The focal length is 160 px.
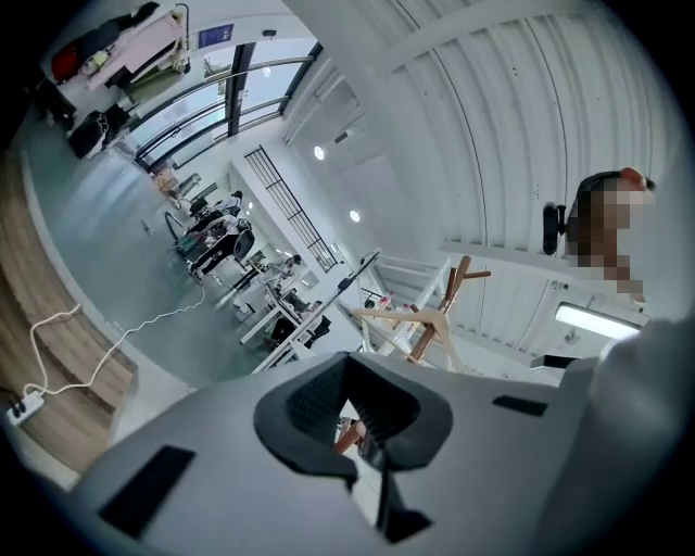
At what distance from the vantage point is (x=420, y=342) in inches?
15.59

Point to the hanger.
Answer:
(418,318)

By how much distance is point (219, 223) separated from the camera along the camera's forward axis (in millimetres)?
2080

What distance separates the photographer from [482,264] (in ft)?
4.806

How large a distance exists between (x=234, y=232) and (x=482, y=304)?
12.176 ft

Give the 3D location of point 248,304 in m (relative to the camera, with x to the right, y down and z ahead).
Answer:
(-1.618, 0.471, 2.446)

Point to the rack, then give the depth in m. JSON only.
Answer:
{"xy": [452, 293], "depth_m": 0.444}

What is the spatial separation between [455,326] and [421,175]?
2798mm

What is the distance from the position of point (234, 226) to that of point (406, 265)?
7.792 feet

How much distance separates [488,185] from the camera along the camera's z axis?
102.7cm

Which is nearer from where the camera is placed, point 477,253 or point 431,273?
point 431,273

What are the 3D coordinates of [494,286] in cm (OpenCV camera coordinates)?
(183.5, 12.5, 162.0)

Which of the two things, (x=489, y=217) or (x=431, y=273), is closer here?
(x=431, y=273)

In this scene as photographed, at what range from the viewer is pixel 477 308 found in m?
2.102

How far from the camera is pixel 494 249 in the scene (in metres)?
1.318

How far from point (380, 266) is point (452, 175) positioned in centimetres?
109.6

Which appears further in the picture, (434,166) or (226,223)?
(226,223)

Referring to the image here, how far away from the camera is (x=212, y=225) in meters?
2.043

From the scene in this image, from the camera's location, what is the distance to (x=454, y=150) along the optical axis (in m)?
1.017
